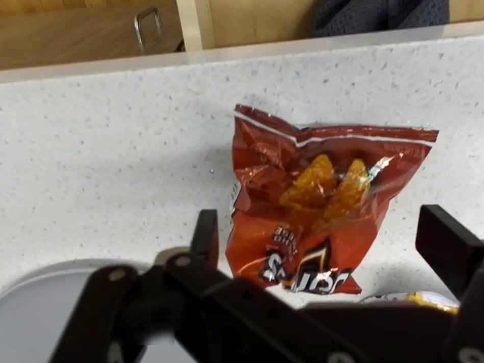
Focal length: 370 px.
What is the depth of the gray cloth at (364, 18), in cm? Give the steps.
Actual size: about 10.6 cm
Edges: (312, 18), (448, 18)
Apparent size = 448 - 312 = 136 px
Depth = focal length * actual size / apparent size = 370 * 10.6 / 136 = 28.8 cm
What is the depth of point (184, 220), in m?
0.280
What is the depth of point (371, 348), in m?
0.080
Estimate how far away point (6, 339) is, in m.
0.335
